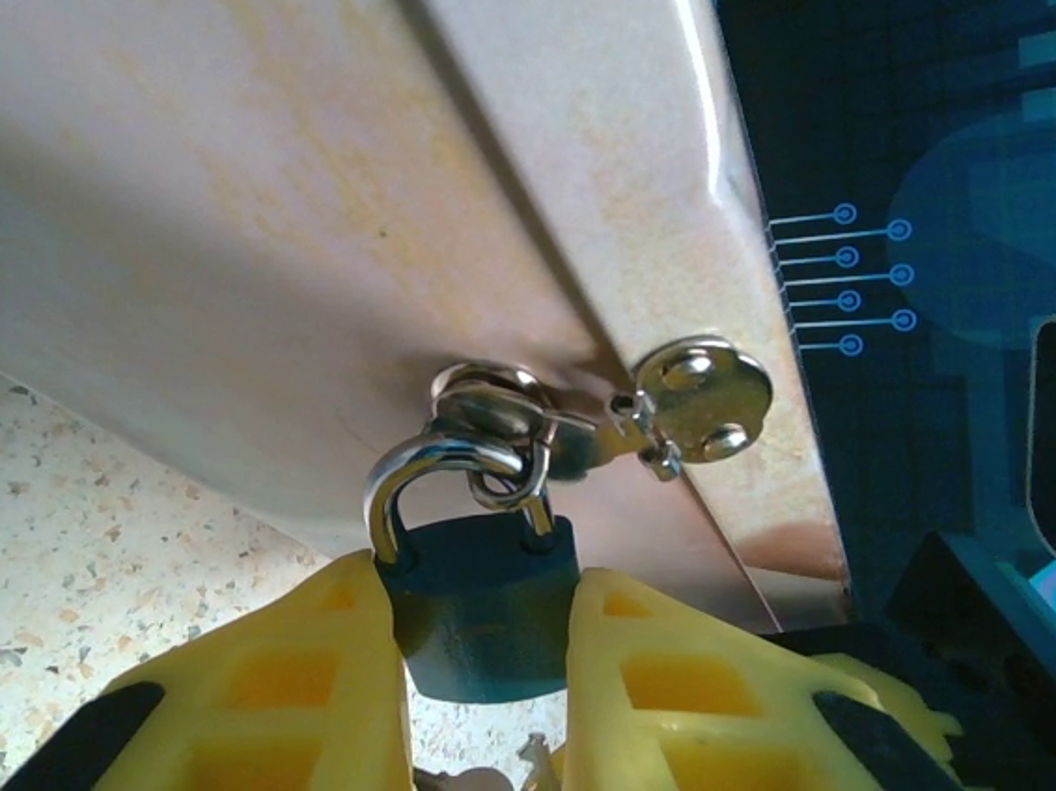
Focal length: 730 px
**Setting something down next to the metal hasp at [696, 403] but not between the metal hasp and the padlock, which side of the metal hasp should it go, left or right?**
right

**If the camera photo were rotated 180 degrees, which side of the metal hasp would the padlock appear on: right or left?**
right

**Cropping slivers off the image's upper edge, which object is lost sooner, the metal hasp or the padlock?**
the metal hasp

